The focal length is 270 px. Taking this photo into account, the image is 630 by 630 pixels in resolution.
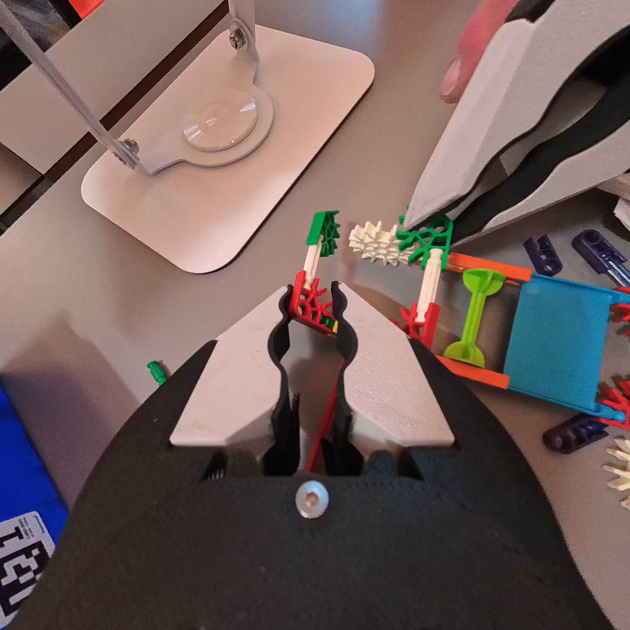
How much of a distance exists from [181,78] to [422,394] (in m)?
0.330

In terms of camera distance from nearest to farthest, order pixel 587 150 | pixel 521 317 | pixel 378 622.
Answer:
pixel 378 622 < pixel 587 150 < pixel 521 317

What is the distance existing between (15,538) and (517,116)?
0.859ft

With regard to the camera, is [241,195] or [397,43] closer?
[241,195]

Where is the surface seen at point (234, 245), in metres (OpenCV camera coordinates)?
(-0.056, -0.048, 0.183)

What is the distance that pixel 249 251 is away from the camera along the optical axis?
0.603 ft

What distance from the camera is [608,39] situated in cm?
7.1

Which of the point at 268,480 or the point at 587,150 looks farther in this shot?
the point at 587,150

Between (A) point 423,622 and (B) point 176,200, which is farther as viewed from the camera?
(B) point 176,200

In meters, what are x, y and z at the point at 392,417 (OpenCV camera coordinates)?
(0.020, 0.026, 0.068)

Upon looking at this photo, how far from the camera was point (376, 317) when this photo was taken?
10.4 centimetres

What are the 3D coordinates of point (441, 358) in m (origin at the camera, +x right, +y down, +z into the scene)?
(0.061, 0.021, 0.130)

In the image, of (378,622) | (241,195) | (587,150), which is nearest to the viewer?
(378,622)

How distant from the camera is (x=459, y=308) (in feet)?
0.497

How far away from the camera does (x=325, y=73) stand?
0.716 feet

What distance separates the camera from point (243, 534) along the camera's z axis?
0.045 metres

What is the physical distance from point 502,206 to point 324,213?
0.077 meters

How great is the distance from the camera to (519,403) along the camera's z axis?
134 mm

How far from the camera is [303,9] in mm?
253

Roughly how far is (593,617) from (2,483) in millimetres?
225

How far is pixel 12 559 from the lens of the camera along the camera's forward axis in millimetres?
116

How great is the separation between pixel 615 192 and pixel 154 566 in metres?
0.215

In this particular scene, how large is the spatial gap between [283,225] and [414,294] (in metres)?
0.099
